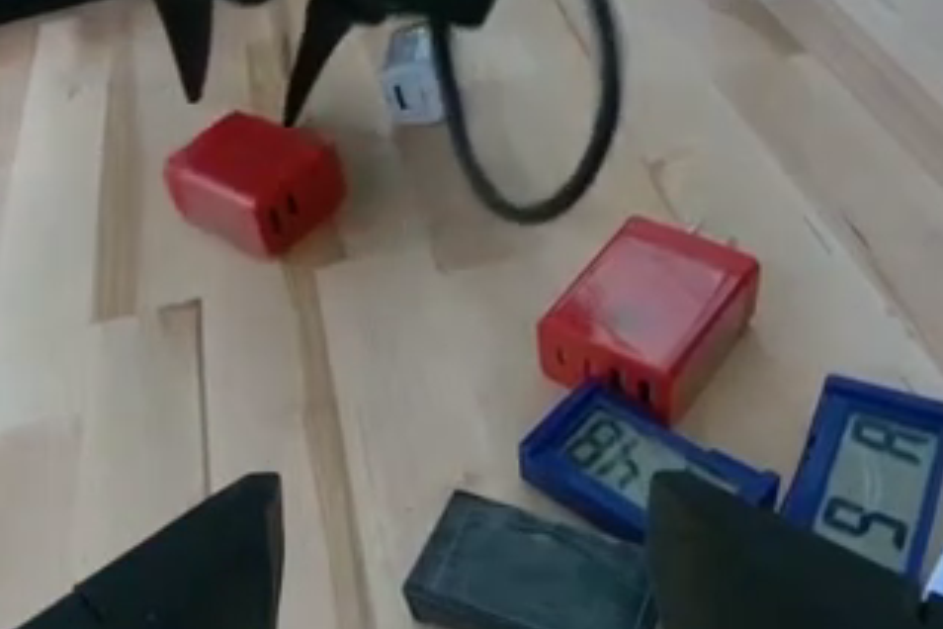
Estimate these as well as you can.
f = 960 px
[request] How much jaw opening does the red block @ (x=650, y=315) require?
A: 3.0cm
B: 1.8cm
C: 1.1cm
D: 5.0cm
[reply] D
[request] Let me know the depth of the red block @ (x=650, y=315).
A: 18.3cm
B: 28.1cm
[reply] B
